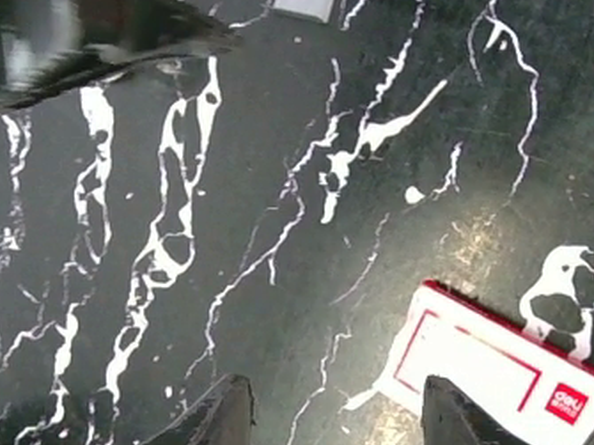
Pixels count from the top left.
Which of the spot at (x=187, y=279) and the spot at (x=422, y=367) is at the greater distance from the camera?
The spot at (x=187, y=279) is further.
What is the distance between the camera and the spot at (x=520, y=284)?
Roughly 0.217 m from the viewpoint.
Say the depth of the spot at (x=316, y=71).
The spot at (x=316, y=71) sits about 0.264 m away.
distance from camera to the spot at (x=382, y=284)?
About 0.243 m from the camera.
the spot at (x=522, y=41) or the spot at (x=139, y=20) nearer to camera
Closer: the spot at (x=139, y=20)
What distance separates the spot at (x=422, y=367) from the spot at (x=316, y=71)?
roughly 0.116 m
